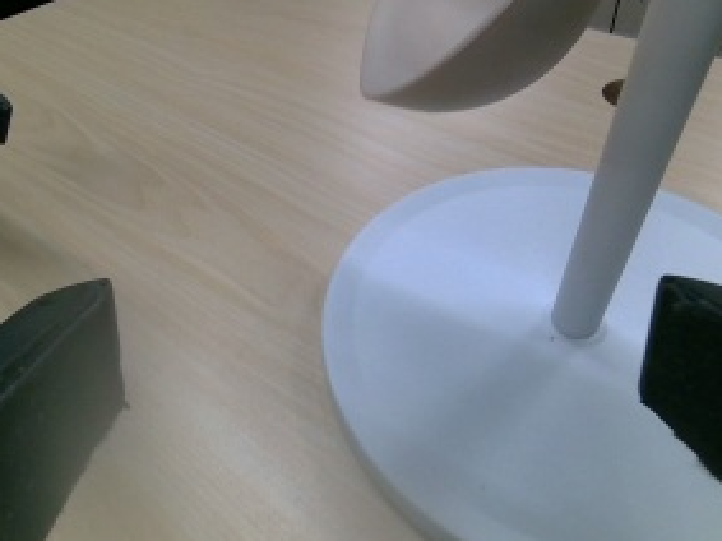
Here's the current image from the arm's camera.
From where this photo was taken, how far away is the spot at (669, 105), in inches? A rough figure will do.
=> In this image, the depth of the spot at (669, 105) is roughly 6 inches.
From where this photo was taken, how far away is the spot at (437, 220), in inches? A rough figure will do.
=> In this image, the depth of the spot at (437, 220) is roughly 11 inches.
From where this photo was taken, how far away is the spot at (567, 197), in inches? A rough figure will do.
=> In this image, the depth of the spot at (567, 197) is roughly 11 inches.
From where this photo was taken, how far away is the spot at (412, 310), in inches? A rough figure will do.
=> In this image, the depth of the spot at (412, 310) is roughly 9 inches.
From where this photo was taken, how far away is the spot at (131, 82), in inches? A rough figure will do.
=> In this image, the depth of the spot at (131, 82) is roughly 17 inches.
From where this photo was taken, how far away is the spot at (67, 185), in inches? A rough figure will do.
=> In this image, the depth of the spot at (67, 185) is roughly 13 inches.
